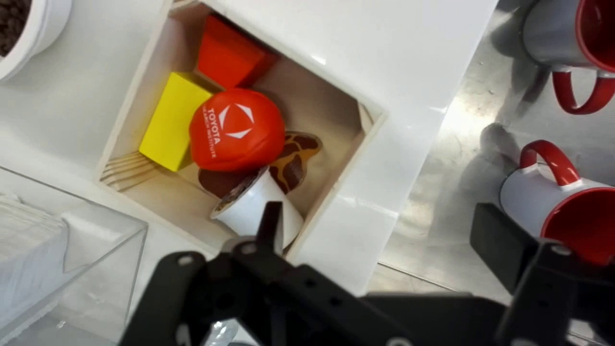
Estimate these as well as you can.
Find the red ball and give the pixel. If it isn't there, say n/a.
x=235, y=129
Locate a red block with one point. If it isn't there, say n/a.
x=233, y=53
